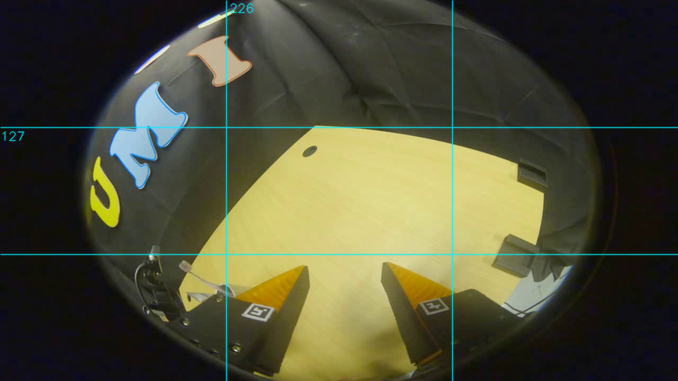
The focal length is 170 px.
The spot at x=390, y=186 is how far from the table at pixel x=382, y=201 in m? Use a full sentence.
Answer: The real-world distance between the table at pixel x=382, y=201 and the spot at x=390, y=186 is approximately 0.040 m.
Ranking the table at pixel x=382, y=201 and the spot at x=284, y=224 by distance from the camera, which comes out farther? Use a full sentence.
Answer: Between the table at pixel x=382, y=201 and the spot at x=284, y=224, the object deeper in the scene is the spot at x=284, y=224.
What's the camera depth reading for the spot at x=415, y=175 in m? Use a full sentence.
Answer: From where the picture was taken, the spot at x=415, y=175 is about 0.313 m away.
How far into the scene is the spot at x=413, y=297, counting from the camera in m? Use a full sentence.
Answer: The distance between the lens and the spot at x=413, y=297 is 0.085 m.
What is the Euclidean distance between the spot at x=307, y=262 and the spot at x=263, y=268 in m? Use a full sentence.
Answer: distance from the spot at x=307, y=262 to the spot at x=263, y=268 is roughly 0.134 m
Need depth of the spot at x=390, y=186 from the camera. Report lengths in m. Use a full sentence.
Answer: Relative to the camera, the spot at x=390, y=186 sits at a depth of 0.328 m.
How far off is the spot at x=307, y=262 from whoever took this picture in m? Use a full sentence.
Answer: In this image, the depth of the spot at x=307, y=262 is roughly 0.322 m.
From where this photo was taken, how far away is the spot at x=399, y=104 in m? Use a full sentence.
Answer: The photo places the spot at x=399, y=104 at a depth of 0.468 m.
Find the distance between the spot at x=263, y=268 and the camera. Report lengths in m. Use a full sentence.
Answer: The spot at x=263, y=268 sits 0.369 m from the camera.
